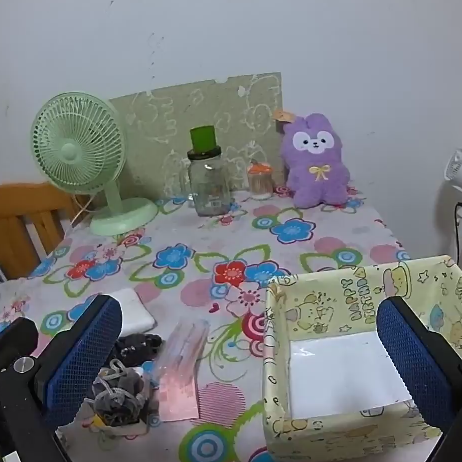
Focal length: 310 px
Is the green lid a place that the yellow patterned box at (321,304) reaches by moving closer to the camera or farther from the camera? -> farther
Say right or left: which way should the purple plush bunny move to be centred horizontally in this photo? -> left
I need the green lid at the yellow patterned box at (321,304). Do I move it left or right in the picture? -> right
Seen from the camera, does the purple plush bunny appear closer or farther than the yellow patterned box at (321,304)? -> farther
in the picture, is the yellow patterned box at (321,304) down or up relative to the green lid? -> down
